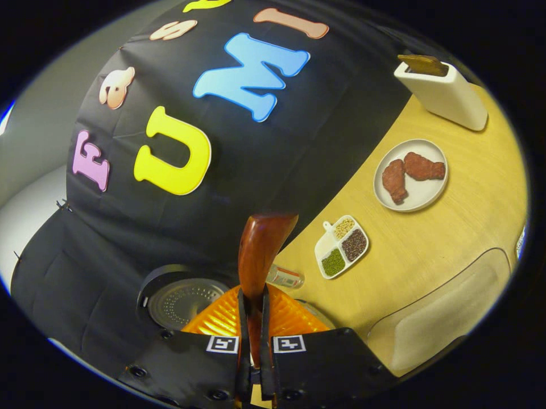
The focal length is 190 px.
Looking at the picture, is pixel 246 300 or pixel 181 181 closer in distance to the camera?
pixel 246 300

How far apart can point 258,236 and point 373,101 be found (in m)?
0.729

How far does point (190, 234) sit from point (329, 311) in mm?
672

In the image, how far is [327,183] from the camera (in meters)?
0.680

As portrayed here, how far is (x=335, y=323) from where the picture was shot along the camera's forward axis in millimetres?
316

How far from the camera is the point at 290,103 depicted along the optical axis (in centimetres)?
52.4

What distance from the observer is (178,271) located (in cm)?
26.8

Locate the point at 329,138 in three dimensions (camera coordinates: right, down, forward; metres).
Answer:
(0.205, -0.265, 0.591)

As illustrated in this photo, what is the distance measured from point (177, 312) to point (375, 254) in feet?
1.539

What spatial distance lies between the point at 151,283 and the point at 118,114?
0.785 meters

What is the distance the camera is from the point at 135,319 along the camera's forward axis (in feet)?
1.820

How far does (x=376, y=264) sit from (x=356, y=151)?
0.472m

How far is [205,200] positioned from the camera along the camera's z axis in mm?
686

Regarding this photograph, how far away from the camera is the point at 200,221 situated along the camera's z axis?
0.731 metres

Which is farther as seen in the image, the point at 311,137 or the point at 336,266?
the point at 311,137

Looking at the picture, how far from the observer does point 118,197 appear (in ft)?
2.090

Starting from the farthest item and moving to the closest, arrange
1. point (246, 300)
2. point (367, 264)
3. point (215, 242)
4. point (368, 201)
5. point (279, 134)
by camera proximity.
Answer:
point (215, 242) > point (279, 134) > point (368, 201) > point (367, 264) > point (246, 300)

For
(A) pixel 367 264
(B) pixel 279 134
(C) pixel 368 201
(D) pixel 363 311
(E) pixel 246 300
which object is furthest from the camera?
(B) pixel 279 134

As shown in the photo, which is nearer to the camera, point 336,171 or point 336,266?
point 336,266

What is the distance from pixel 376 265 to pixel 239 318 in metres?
0.367

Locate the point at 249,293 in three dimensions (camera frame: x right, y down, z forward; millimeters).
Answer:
(-14, 68, 109)

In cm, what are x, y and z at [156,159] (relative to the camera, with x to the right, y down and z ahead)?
(-44.3, -20.0, 57.7)

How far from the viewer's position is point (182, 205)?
26.99 inches
